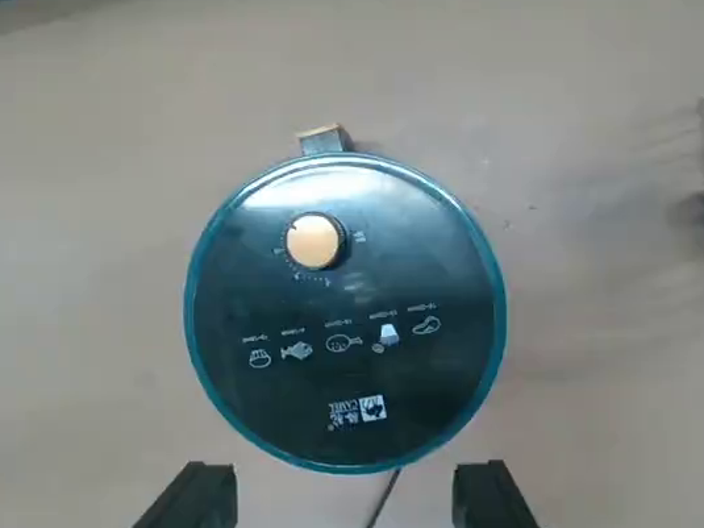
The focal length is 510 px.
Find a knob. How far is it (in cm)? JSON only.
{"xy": [313, 235], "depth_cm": 29.8}
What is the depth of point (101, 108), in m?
0.583
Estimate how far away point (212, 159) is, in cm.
58.0
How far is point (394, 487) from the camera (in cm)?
62.1
